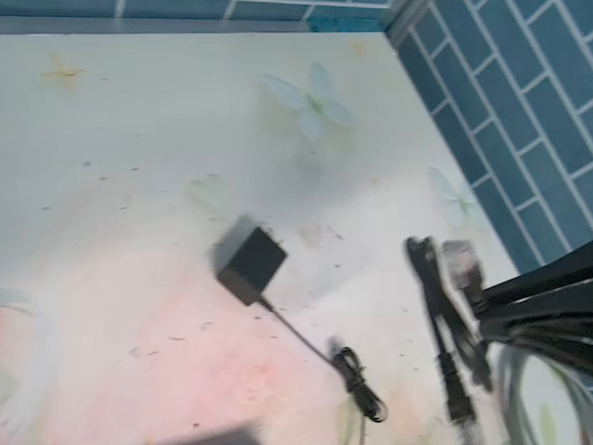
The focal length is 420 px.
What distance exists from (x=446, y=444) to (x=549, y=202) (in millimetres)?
378

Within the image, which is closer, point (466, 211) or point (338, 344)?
point (338, 344)

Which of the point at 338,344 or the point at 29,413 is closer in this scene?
the point at 29,413

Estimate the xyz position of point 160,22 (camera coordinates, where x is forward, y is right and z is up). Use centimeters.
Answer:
(45.6, -13.4, 17.6)

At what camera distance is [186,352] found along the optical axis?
30.0 centimetres

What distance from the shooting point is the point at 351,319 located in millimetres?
394

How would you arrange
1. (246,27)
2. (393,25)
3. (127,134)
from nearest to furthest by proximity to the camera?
1. (127,134)
2. (246,27)
3. (393,25)

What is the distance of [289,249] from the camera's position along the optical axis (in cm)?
39.3

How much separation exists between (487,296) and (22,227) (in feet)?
0.94

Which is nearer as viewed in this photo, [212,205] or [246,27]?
[212,205]

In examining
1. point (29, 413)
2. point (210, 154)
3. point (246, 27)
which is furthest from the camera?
point (246, 27)

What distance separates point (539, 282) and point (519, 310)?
0.046ft

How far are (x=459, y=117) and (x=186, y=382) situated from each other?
1.855 ft

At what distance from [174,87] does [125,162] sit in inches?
3.73

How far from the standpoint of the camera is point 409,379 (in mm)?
397

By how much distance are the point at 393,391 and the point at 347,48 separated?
1.359ft

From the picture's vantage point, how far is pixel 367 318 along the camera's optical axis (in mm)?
404

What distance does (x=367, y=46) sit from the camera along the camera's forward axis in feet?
2.04

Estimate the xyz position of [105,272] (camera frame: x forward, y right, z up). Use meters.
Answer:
(0.299, -0.135, -0.035)

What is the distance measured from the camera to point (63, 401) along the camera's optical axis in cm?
24.8

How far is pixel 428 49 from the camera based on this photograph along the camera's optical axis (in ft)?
2.27

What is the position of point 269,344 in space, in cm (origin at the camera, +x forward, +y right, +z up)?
(33.7, -2.2, -9.6)

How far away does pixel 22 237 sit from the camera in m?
0.28
